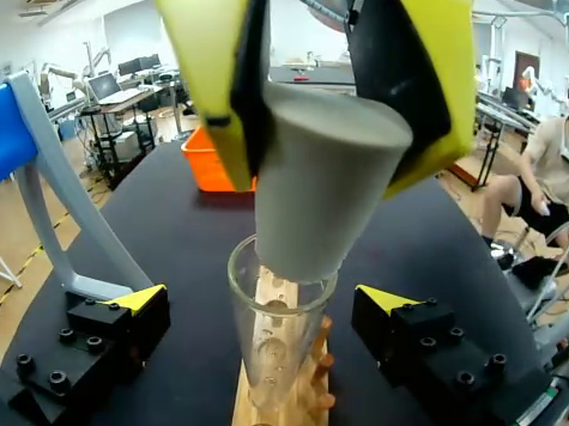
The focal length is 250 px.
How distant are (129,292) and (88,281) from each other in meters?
0.07

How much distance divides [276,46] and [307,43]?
608 millimetres

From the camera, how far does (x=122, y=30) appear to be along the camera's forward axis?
142.03 inches

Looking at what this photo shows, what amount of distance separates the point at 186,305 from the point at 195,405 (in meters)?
0.12

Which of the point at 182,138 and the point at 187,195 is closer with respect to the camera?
the point at 187,195

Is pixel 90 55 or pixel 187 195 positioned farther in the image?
pixel 90 55

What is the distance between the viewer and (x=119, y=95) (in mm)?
1612

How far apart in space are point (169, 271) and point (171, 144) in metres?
0.46

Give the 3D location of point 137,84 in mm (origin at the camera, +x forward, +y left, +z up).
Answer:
(3953, 2886, 2548)

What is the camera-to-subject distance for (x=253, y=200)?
0.42m

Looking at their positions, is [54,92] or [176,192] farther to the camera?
[54,92]

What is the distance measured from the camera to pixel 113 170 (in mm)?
1936

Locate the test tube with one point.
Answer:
[277,315]

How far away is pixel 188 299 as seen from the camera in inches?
10.45

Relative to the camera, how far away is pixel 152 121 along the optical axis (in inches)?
95.87

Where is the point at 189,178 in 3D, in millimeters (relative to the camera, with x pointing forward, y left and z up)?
(480, 188, 67)

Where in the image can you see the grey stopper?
(325,184)

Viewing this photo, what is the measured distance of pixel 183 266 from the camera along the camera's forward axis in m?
0.30

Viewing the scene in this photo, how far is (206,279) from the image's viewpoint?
29.2 centimetres
